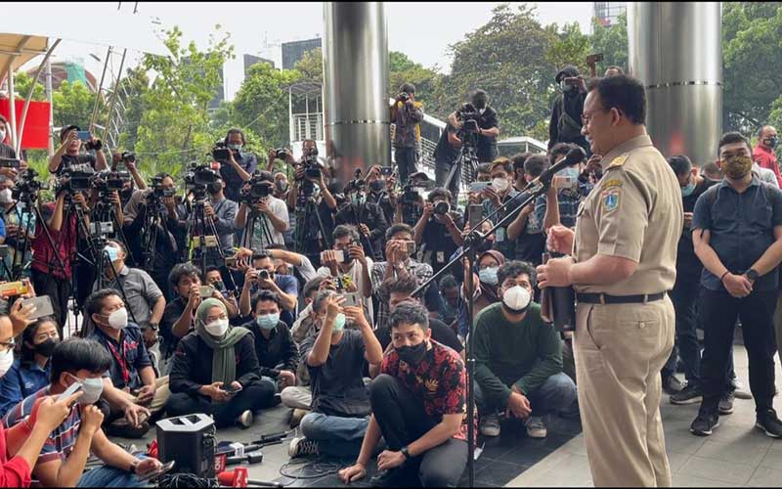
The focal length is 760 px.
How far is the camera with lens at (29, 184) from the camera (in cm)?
487.1
